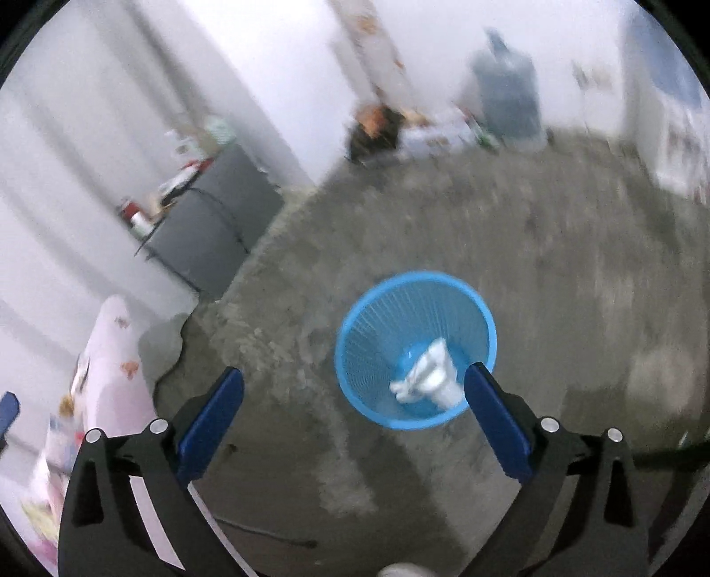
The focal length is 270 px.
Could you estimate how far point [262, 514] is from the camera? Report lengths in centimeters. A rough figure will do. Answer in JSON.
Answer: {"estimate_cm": 50}
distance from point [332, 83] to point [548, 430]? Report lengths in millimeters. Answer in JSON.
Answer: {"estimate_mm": 1474}
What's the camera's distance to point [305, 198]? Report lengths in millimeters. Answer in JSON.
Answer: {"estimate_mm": 1181}
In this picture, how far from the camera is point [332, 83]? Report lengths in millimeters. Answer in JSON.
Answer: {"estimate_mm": 1055}
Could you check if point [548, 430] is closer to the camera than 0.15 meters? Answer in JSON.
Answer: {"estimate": true}
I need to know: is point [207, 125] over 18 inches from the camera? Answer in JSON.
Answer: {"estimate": true}
